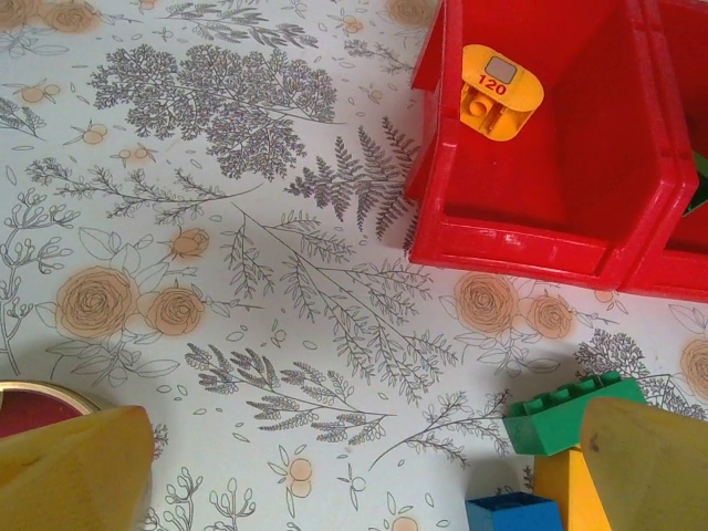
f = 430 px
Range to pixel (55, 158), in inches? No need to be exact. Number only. 10
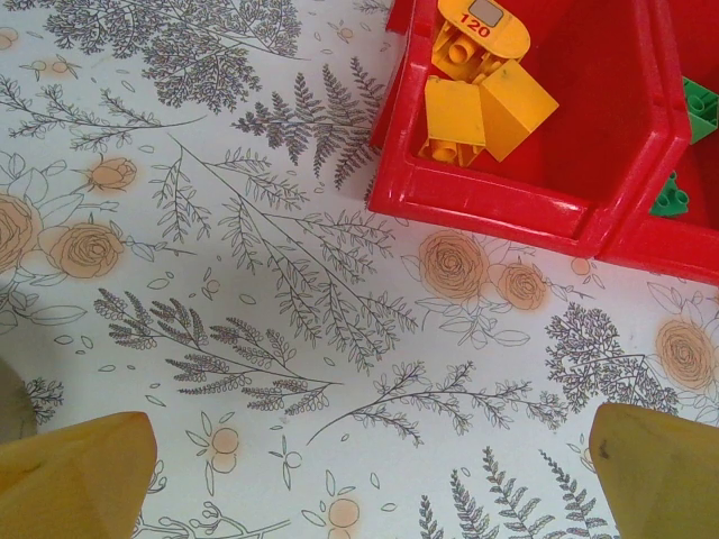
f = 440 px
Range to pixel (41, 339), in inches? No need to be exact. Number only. 7
